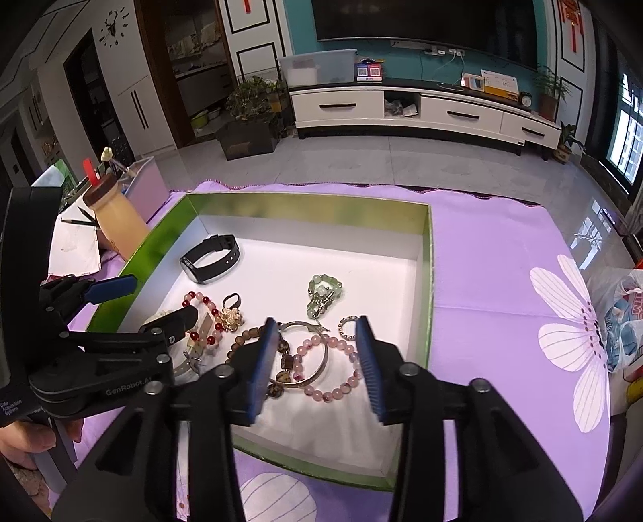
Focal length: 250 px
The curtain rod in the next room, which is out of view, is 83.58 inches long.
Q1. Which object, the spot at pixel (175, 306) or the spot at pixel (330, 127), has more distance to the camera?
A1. the spot at pixel (330, 127)

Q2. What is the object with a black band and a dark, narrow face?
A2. a fitness band or smartwatch

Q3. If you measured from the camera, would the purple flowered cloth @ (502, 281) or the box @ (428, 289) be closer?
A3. the box

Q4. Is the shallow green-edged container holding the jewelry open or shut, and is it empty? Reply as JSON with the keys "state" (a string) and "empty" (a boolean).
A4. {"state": "open", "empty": false}

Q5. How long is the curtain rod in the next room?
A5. 83.58 inches

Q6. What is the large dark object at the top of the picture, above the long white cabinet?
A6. a television

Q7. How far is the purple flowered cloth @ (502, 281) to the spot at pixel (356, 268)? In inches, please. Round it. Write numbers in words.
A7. seven inches

